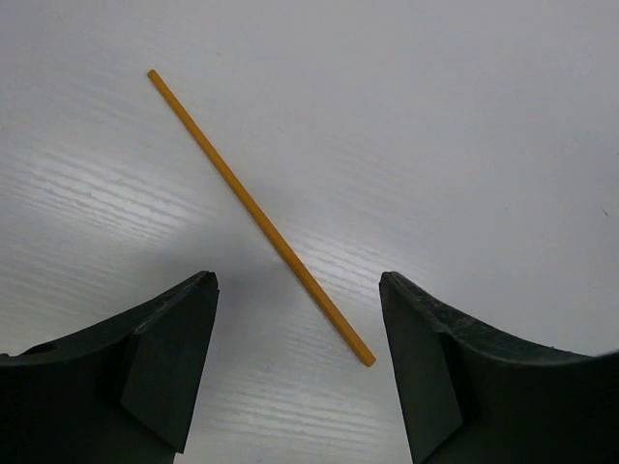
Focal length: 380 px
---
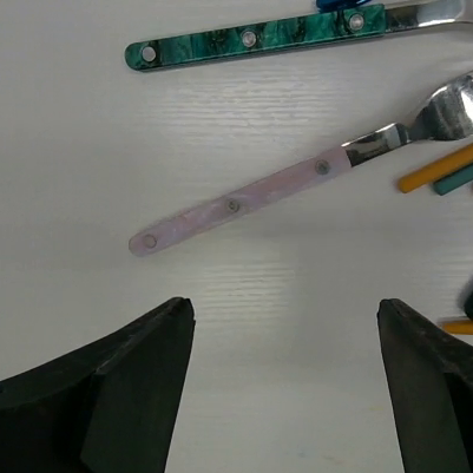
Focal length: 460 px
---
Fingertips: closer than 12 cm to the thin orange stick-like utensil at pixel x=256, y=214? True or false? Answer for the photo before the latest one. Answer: true
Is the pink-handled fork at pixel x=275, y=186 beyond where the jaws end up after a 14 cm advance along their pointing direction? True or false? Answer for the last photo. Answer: false
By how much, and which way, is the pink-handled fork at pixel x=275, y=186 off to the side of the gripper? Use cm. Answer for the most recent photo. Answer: left by 0.6 cm
